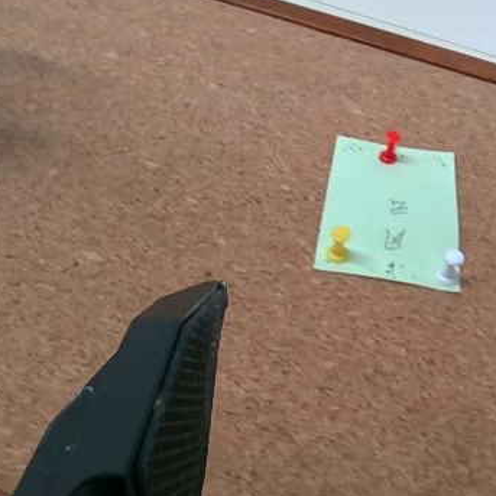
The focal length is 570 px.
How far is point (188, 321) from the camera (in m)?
0.080
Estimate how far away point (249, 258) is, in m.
0.194
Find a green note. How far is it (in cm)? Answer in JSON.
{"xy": [389, 208], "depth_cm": 21.7}
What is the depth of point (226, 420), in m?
0.153
